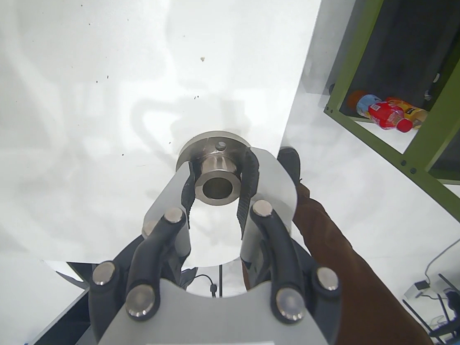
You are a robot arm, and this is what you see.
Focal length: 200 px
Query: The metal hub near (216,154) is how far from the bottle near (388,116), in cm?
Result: 56 cm.
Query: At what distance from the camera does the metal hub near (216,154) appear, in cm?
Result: 13 cm.
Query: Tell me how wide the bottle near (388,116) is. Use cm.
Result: 6 cm.
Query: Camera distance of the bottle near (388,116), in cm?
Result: 47 cm.
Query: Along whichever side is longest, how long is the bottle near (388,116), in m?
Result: 0.19 m.
